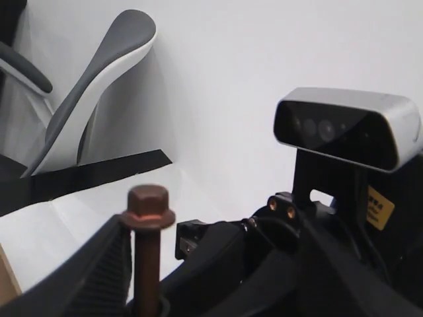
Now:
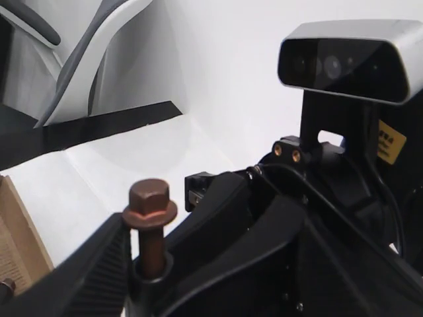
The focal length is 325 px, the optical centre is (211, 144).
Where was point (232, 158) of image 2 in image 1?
[221, 207]
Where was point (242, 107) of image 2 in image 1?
[231, 156]
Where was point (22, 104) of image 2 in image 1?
[8, 150]
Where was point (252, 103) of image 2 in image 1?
[240, 152]
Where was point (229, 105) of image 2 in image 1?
[217, 154]
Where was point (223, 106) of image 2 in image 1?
[212, 155]
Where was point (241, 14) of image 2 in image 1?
[229, 69]
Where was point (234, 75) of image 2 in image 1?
[223, 125]
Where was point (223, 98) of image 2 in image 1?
[212, 147]
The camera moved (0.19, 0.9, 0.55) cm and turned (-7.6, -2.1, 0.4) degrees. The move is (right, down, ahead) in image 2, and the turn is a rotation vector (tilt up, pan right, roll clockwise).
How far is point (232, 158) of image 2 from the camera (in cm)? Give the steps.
Match in image 1: (221, 207)
Lens distortion: small
With the camera's turn undone = (221, 207) rotated by (7.6, 2.1, -0.4) degrees = (233, 163)
Disparity in y = 163 - 158 = 5 px, too small to triangulate
Depth: about 57.0 cm
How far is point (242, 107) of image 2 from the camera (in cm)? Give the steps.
Match in image 1: (231, 156)
Lens distortion: small
With the camera's turn undone = (231, 156) rotated by (7.6, 2.1, -0.4) degrees = (243, 113)
Disparity in y = 113 - 107 = 6 px, too small to triangulate
Depth: about 54.4 cm
